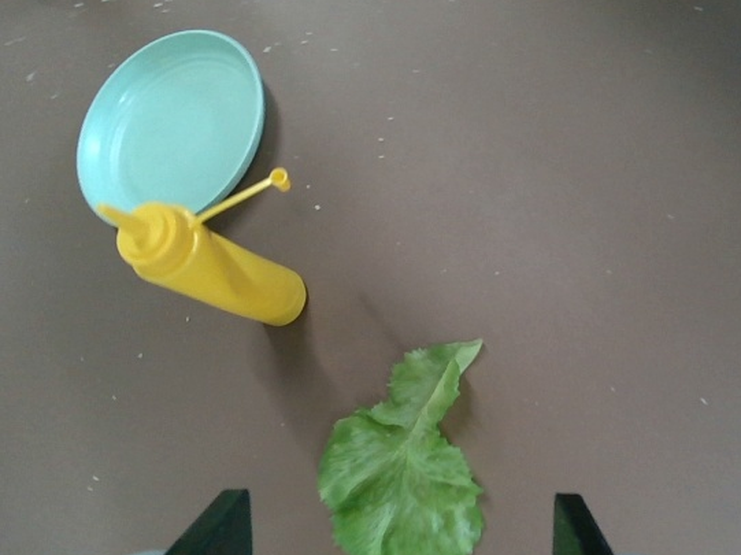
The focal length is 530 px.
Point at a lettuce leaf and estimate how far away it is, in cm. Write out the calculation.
Position in the image: (400, 491)
Edge pixels: (322, 458), (463, 457)
Size in pixels = √((463 − 322)² + (458 − 457)²) = 141 px
True size ≈ 9.9 cm
Depth = focal length × true size / size in pixels = 530 × 9.9 / 141 = 37.2 cm
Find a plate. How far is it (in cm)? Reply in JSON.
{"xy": [174, 121], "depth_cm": 49.7}
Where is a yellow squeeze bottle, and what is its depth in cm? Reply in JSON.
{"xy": [162, 240], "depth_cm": 30.5}
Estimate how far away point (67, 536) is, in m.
0.437
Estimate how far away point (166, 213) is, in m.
0.309
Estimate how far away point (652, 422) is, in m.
0.336
